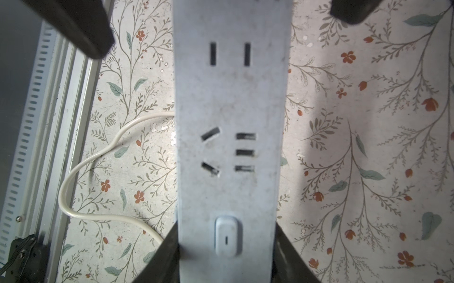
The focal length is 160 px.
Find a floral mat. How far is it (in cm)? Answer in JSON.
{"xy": [368, 151], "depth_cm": 19.9}
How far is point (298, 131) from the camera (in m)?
0.214
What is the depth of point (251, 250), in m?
0.067
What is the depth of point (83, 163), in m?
0.254
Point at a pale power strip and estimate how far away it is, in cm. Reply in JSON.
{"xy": [229, 110], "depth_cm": 5.9}
